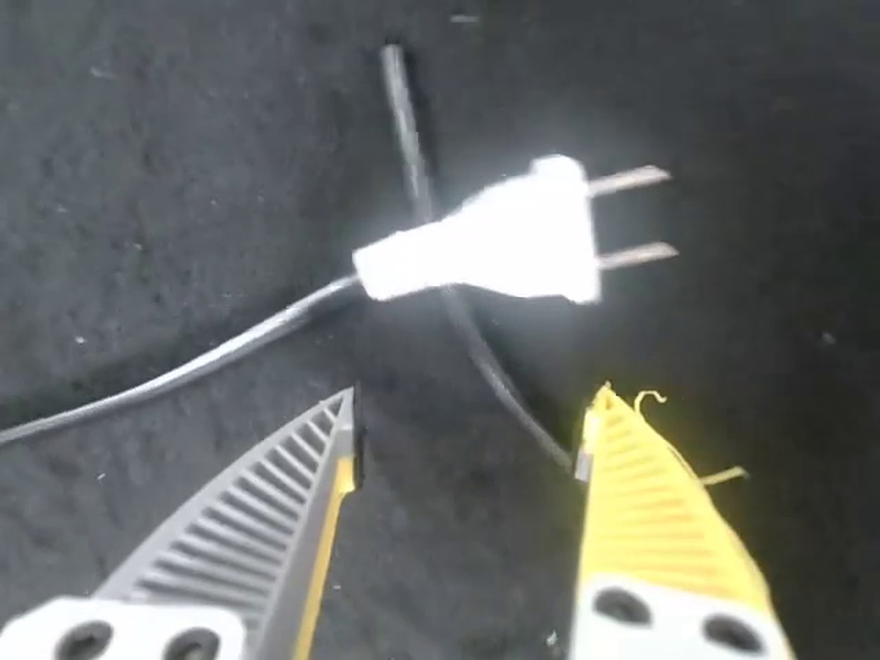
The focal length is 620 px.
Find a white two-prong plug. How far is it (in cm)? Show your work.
Position in the image: (502, 248)
Endpoints: (509, 295), (511, 178)
Span in the image = √((511 - 509)² + (295 - 178)²) = 117 px
Real span ≈ 2.3 cm
Distance from the camera = focal length × real span / span in the image = 620 × 2.3 / 117 = 12.2 cm
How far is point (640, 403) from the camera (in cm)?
13.1
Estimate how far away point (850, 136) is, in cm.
11.8
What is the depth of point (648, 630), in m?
0.070
